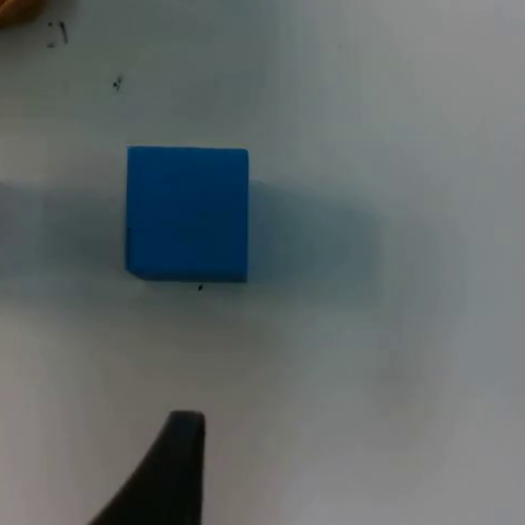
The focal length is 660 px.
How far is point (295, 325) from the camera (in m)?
0.312
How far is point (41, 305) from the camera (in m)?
0.315
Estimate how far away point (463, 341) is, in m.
0.311
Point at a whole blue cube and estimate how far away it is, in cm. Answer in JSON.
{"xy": [188, 210], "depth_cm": 26.8}
